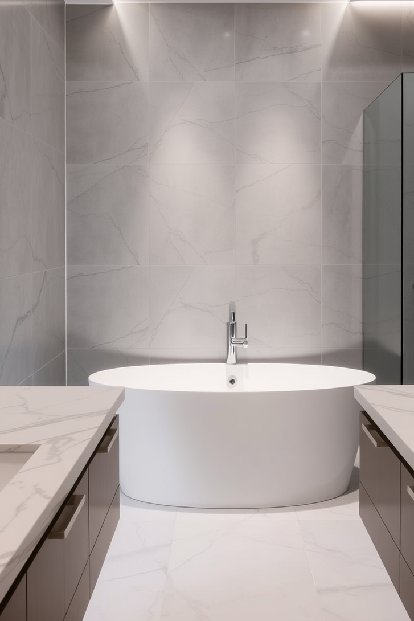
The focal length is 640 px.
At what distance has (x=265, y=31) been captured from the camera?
147 inches

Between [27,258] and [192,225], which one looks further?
[192,225]

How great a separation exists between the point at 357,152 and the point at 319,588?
8.11 feet

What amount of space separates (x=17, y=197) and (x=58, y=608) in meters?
2.04

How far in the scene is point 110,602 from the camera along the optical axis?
91.0 inches

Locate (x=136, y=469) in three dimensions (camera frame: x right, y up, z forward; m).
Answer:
(-0.33, -0.75, 3.10)

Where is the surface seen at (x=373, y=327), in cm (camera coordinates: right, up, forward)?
(96, -10, 364)

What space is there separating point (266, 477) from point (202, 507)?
33 centimetres

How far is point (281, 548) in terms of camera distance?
266cm

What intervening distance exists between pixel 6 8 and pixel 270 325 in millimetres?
2219

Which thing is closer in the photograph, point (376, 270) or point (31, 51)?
point (31, 51)

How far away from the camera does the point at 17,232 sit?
9.45 ft

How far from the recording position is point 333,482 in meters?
3.10

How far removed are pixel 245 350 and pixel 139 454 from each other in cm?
106

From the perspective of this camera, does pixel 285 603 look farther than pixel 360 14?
No

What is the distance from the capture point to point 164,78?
12.3ft

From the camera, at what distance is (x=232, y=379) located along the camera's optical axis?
3.72 m

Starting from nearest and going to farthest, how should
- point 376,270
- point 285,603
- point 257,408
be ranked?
point 285,603 → point 257,408 → point 376,270

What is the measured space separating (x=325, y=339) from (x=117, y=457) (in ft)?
7.42

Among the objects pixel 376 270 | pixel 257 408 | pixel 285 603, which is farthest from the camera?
pixel 376 270

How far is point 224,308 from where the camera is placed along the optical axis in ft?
12.7

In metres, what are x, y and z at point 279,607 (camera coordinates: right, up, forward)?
(0.25, -1.01, 2.24)

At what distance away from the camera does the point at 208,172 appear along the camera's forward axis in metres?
3.81
